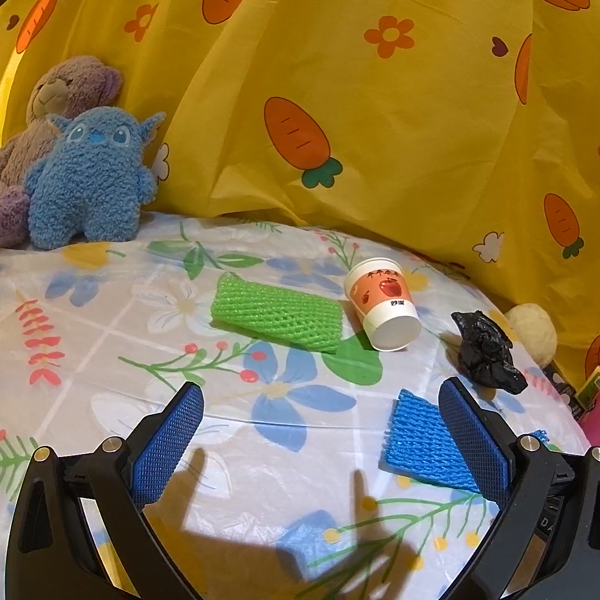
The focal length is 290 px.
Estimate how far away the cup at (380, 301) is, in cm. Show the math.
Real span: about 10.2 cm
Edges: (365, 260), (398, 349)
Span in the image = sqrt((398 - 365)^2 + (349 - 260)^2) = 95 px
Distance from the camera = focal length * real span / span in the image = 290 * 10.2 / 95 = 31.1 cm
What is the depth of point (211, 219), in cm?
39.5
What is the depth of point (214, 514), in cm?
12.3
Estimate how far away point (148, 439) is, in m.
0.069
